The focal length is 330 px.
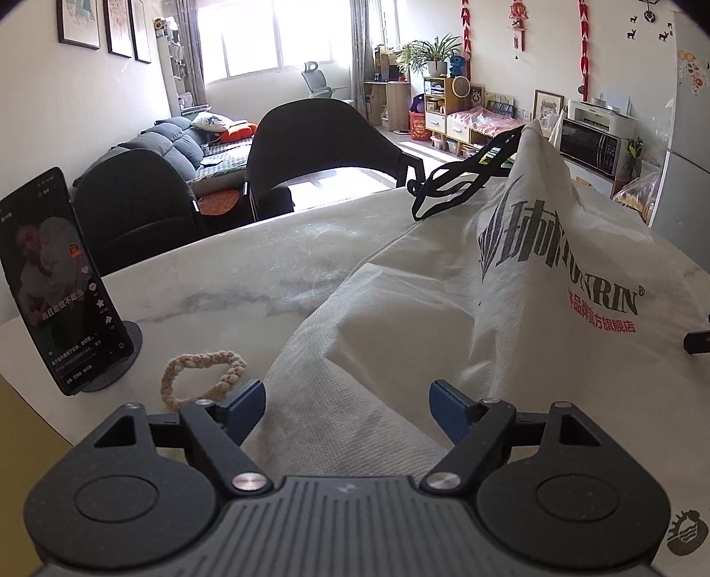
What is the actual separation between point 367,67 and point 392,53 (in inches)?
20.91

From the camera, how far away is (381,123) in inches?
163.11

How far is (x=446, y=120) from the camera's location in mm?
2823

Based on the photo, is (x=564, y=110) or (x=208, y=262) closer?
(x=208, y=262)

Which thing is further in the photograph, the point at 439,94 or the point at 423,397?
the point at 439,94

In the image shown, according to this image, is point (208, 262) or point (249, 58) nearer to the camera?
point (208, 262)

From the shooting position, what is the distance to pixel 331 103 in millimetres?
916

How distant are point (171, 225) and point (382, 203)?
2.551 ft

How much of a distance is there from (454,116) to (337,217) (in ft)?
10.009

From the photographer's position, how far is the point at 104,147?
1.189 metres

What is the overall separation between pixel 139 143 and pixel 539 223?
1.929 metres

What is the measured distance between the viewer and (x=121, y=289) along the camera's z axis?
0.322 meters

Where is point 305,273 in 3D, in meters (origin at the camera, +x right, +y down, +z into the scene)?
(-0.038, -0.031, 0.304)

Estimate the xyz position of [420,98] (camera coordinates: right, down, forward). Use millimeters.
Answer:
(839, -2351, 3135)

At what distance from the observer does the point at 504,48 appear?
1.964 meters

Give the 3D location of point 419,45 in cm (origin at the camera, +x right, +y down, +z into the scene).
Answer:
(76.6, -275.3, 260.3)

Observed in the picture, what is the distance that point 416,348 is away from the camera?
18.1cm

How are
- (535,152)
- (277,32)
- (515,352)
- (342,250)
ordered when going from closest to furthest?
1. (515,352)
2. (535,152)
3. (342,250)
4. (277,32)

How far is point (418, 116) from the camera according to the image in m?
3.290

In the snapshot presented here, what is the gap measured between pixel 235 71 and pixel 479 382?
199.26 inches

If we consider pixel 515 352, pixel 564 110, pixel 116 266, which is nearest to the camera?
pixel 515 352

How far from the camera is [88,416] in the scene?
0.627 ft

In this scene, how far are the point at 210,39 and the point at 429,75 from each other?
303.5 centimetres
